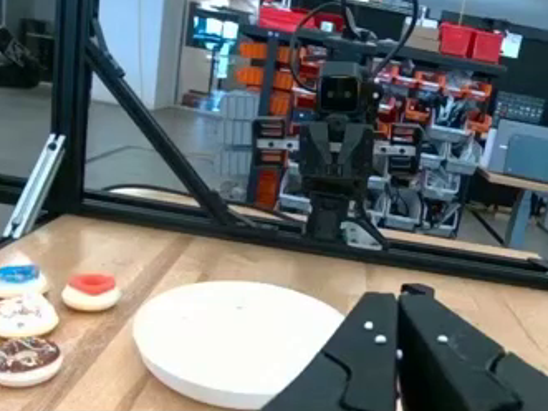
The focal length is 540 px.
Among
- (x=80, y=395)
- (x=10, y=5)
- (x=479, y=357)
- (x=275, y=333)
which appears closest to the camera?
(x=479, y=357)

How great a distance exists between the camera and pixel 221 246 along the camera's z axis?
74.5 centimetres

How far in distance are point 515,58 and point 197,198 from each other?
4.342 metres

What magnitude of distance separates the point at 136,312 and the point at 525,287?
0.530 meters

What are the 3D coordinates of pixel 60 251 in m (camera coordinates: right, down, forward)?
(-0.246, 0.054, 0.659)

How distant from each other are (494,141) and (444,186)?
0.310m

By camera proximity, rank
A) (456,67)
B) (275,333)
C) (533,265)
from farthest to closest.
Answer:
(456,67) → (533,265) → (275,333)

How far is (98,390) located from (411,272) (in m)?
0.462

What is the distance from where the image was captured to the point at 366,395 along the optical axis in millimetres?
61

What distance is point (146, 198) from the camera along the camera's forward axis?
2.862 ft

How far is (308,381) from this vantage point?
0.066 meters

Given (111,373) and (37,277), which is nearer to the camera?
(111,373)

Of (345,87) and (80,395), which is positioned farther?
(345,87)

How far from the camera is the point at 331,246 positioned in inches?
30.10

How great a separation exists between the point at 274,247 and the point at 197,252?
0.368ft

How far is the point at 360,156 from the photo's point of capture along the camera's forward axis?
0.609 m

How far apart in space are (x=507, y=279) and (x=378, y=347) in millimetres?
753

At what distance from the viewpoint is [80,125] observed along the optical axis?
2.522 ft

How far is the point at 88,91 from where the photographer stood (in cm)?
77.1

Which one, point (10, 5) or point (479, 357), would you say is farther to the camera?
point (10, 5)

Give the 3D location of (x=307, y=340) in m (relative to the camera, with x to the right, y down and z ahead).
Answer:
(0.032, 0.127, 0.503)

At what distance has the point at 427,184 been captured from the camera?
2.486 metres

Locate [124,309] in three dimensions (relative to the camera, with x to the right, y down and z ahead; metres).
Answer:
(-0.141, 0.100, 0.537)
